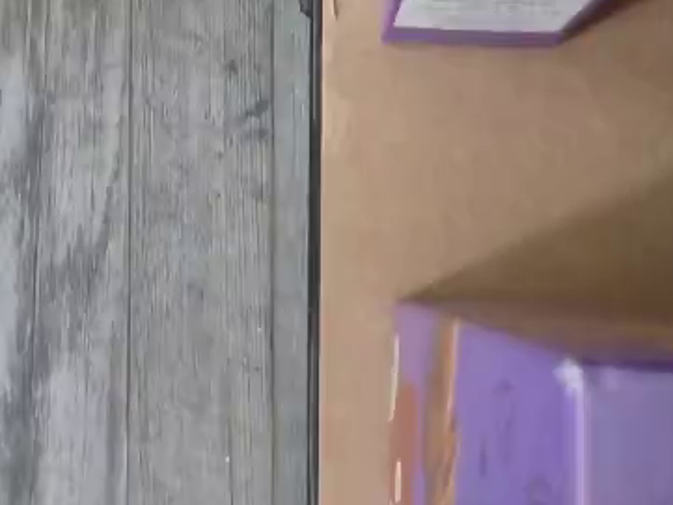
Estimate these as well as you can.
**Say which is nearer to the lens: the point at (562, 368) or the point at (606, 338).**
Comparing the point at (562, 368) with the point at (606, 338), the nearer to the camera is the point at (562, 368).

**So how far away from us is the point at (271, 183) in this picture? Give it in cm.**
The estimated depth of the point at (271, 183) from the camera is 37.0 cm.

**closest to cam between the point at (345, 278) and the point at (140, 358)?**
Between the point at (345, 278) and the point at (140, 358), the lens is nearest to the point at (345, 278).

**Distance of the point at (576, 99) from the lens? Give it in cm.**
The point at (576, 99) sits 30.1 cm from the camera.

**Tell me the distance from the camera to the point at (347, 215). Give it in cm.**
From the lens, the point at (347, 215) is about 30.3 cm away.

